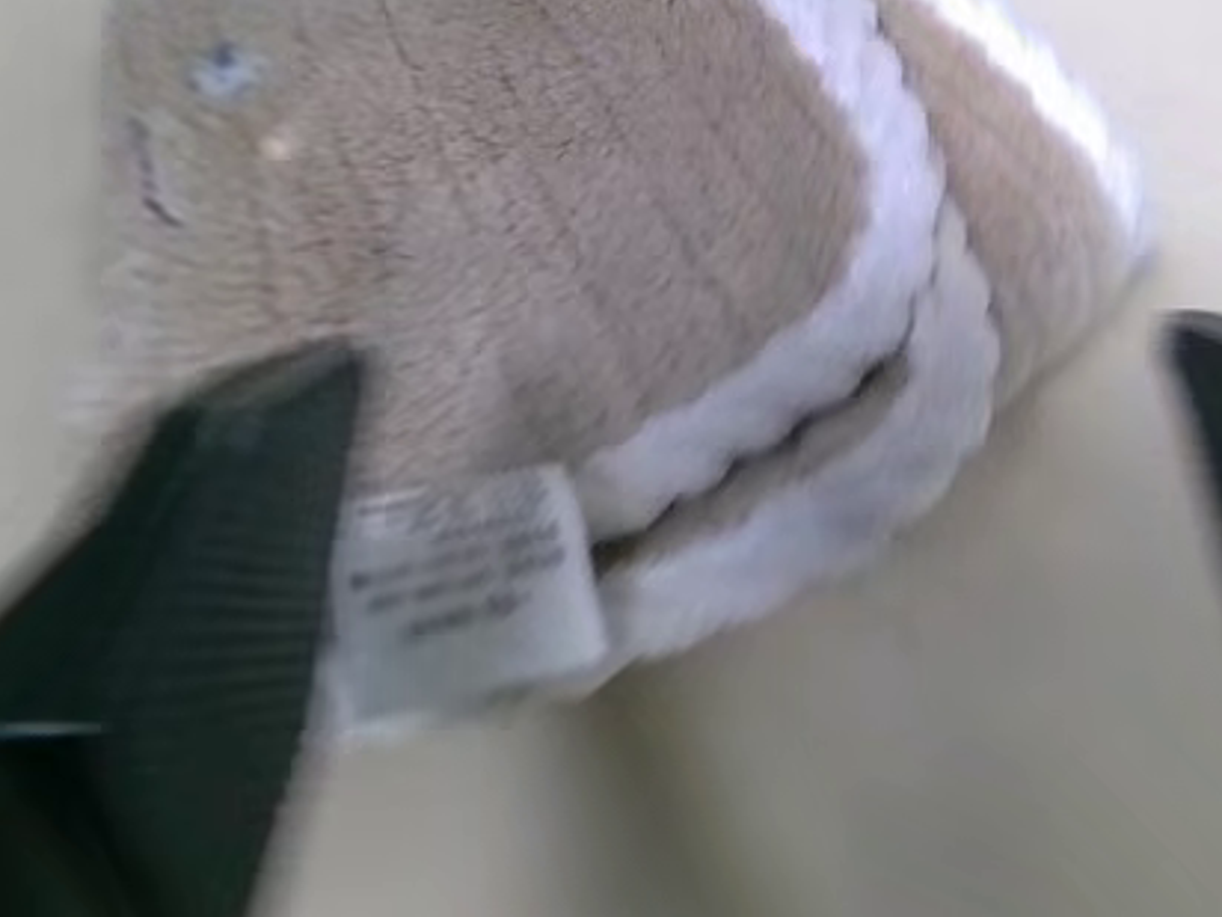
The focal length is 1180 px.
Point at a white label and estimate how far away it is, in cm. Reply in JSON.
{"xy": [470, 612], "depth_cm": 11.0}
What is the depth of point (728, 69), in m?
0.147
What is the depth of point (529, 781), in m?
0.122
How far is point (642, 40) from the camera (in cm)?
15.4
